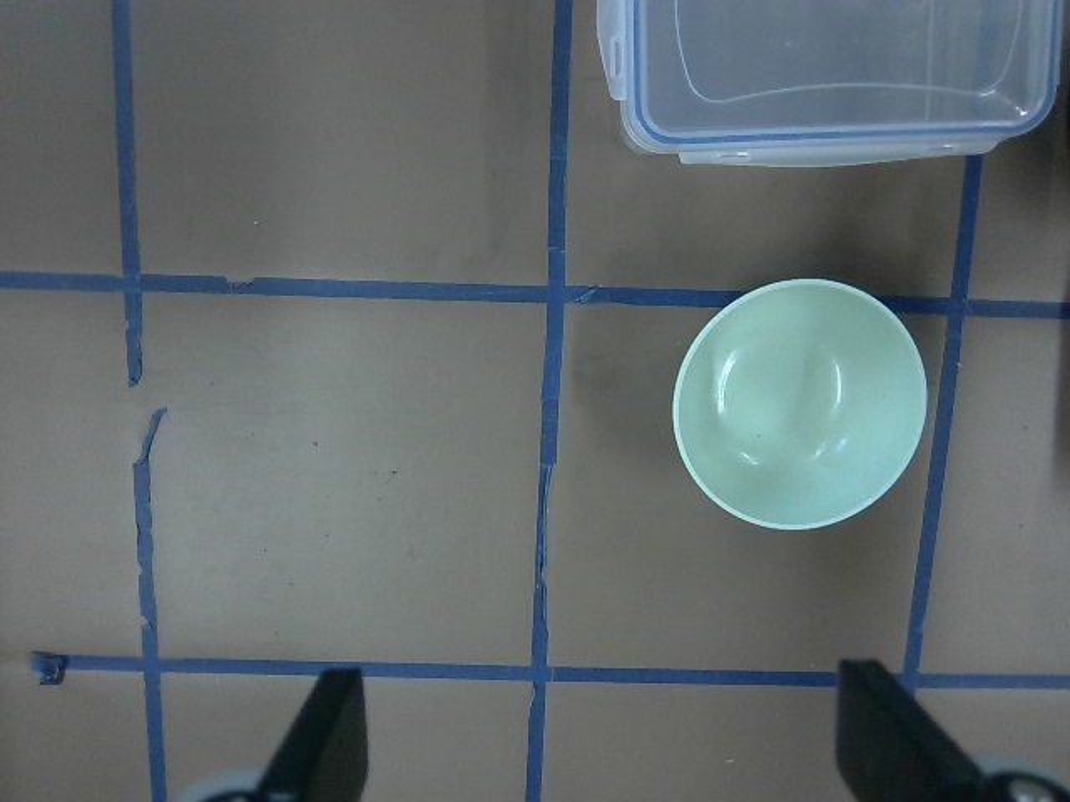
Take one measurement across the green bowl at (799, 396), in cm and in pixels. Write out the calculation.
True size ≈ 13.4 cm
Opposite edges: (799, 279), (799, 528)
Apparent size = 528 − 279 = 249 px
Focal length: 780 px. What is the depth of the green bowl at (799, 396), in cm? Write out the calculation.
Distance from the camera = focal length × true size / apparent size = 780 × 13.4 / 249 = 42.0 cm
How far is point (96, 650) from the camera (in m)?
0.487
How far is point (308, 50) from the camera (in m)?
0.430
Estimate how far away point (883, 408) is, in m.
0.435
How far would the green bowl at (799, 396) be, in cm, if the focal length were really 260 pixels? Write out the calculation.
Distance from the camera = focal length × true size / apparent size = 260 × 13.4 / 249 = 14.0 cm
